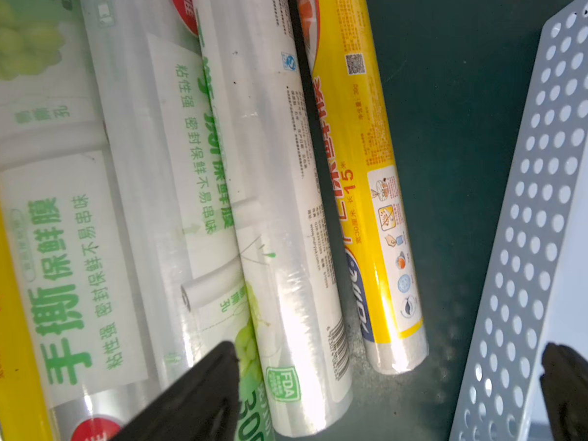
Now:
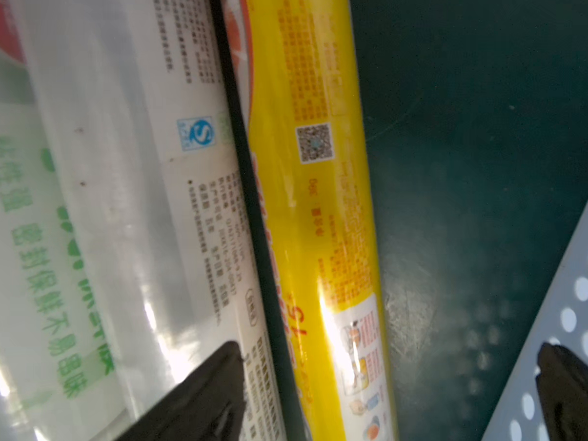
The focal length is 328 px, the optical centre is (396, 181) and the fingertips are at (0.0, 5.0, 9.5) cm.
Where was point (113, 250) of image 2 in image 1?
[245, 125]
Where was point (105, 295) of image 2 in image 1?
[237, 157]
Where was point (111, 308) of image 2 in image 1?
[239, 166]
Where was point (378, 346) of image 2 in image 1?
[399, 202]
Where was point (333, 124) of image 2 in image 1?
[364, 54]
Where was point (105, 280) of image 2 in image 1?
[238, 146]
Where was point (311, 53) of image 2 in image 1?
[351, 15]
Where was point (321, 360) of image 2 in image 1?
[366, 203]
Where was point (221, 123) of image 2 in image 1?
[297, 61]
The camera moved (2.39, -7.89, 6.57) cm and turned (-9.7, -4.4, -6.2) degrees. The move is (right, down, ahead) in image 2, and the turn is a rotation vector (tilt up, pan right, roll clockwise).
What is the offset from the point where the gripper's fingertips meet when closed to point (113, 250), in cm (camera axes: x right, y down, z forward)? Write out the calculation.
In image 1: (245, 125)
Lens distortion: small
With the camera's turn undone = (245, 125) rotated by (9.7, 4.4, 6.2) degrees = (278, 53)
Disparity in y = 53 - 250 = -197 px
Pixels from centre = 53 - 181 = -128 px
Depth = (focal length · move down - pixels from centre · move ahead) / disparity = (328 · (-7.89) - (-128) · 6.57) / (-197) = (-2587.92 - (-840.96)) / (-197) = -1746.96 / (-197) = 8.9 cm
Right of the camera = (x - centre x) · depth / focal length = (113 - 396) · 8.9 / 328 = -7.7 cm
Down from the camera = (y - centre y) · depth / focal length = (250 - 181) · 8.9 / 328 = 1.9 cm
Offset = (right, down, depth) - fingertips = (-7.7, 1.9, 8.9) - (0.0, 5.0, 9.5) = (-7.7, -3.1, -0.6) cm
Is that point where the fingertips would close? no
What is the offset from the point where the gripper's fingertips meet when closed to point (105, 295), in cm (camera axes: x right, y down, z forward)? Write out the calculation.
In image 1: (237, 157)
Lens distortion: small
With the camera's turn undone = (237, 157) rotated by (9.7, 4.4, 6.2) degrees = (269, 86)
Disparity in y = 86 - 295 = -209 px
Pixels from centre = 86 - 181 = -95 px
Depth = (focal length · move down - pixels from centre · move ahead) / disparity = (328 · (-7.89) - (-95) · 6.57) / (-209) = (-2587.92 - (-624.15)) / (-209) = -1963.77 / (-209) = 9.4 cm
Right of the camera ≈ -8.4 cm
Down from the camera ≈ 3.1 cm
Offset = (right, down, depth) - fingertips = (-8.4, 3.1, 9.4) - (0.0, 5.0, 9.5) = (-8.4, -1.9, -0.1) cm
Is that point where the fingertips would close? no
